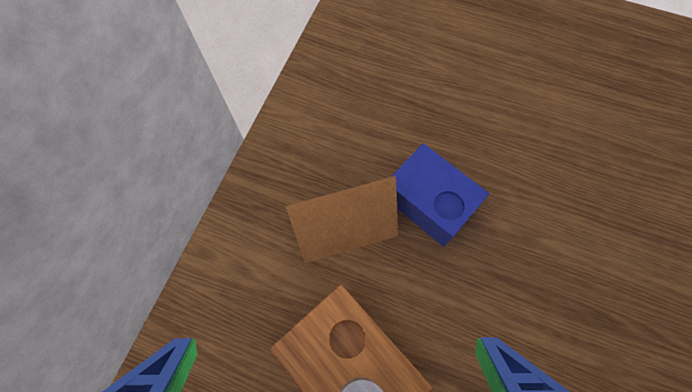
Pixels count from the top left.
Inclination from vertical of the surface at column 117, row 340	0 deg
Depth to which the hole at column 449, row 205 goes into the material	0.5 centimeters
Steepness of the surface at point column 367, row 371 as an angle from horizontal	0 deg
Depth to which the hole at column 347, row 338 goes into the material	1.1 centimeters
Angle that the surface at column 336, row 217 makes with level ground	67 deg
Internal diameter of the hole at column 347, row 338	2.6 centimeters
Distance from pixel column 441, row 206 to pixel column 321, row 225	9.6 centimeters
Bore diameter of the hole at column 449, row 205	2.4 centimeters
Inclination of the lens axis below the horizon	69 deg
